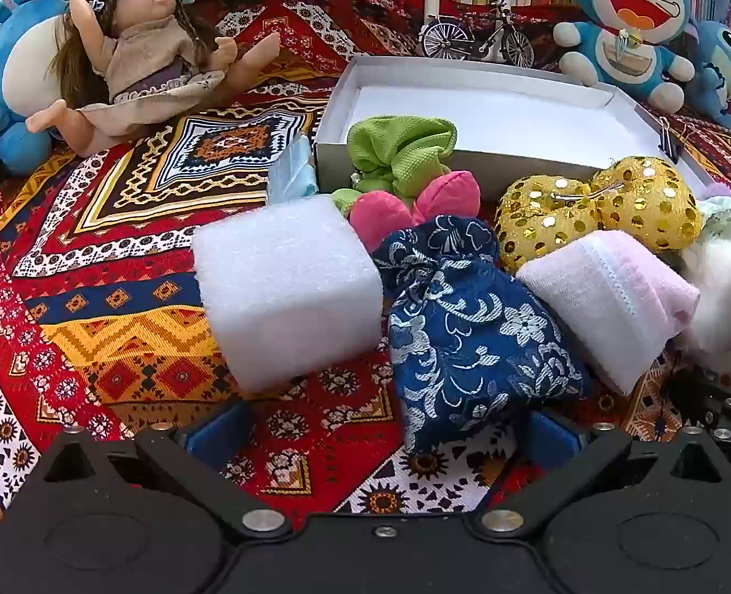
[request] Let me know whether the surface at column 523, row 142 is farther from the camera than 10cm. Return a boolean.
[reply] True
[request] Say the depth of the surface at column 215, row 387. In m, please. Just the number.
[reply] 0.157
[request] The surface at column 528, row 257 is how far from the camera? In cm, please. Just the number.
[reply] 17.3
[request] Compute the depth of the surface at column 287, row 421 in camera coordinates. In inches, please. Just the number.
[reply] 5.9
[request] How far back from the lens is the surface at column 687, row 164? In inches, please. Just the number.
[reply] 10.0
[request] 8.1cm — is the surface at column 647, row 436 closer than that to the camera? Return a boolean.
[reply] False
